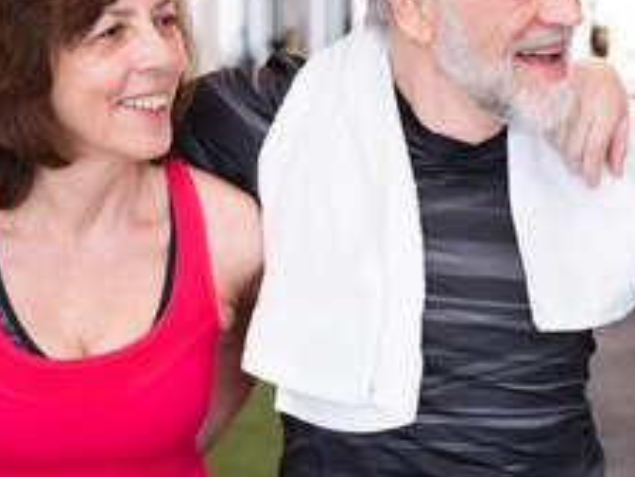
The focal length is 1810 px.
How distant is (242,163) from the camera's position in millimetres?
1804

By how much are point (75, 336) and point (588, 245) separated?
471mm

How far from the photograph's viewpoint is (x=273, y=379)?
168cm

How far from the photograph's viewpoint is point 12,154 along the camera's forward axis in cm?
167

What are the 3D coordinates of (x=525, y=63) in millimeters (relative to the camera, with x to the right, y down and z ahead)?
(192, -160, 1654)

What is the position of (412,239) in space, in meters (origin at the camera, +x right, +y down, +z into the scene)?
(0.09, 0.00, 1.66)

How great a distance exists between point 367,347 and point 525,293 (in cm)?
16

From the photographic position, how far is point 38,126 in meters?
1.64

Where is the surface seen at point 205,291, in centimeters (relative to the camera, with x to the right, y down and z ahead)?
(-10, 5, 168)

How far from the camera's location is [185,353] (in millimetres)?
1658

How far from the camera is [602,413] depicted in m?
5.85

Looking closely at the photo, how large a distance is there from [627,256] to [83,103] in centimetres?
52

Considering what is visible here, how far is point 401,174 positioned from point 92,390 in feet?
1.11

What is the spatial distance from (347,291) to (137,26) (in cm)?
30

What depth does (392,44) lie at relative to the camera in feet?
5.76

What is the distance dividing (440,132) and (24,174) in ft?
1.27

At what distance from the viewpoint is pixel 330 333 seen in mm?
1634

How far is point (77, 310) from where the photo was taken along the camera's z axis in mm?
1659
